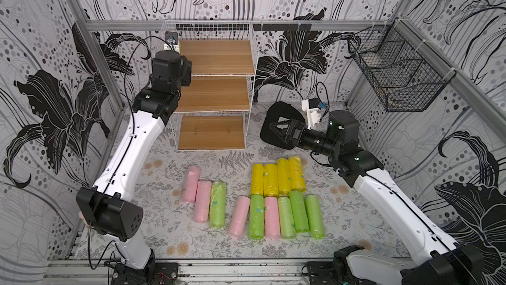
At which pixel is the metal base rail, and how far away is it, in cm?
(265, 284), 74.3 cm
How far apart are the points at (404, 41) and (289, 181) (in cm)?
64.5
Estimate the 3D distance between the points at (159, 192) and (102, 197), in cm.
44.5
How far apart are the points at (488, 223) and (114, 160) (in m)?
0.919
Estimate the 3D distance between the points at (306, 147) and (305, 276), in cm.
41.3
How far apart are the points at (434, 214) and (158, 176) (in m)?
0.969
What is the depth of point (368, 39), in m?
0.997
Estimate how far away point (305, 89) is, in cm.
121.9
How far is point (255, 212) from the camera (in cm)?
83.7
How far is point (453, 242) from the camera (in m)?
0.410
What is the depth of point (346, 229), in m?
0.846
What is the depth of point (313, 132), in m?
0.654
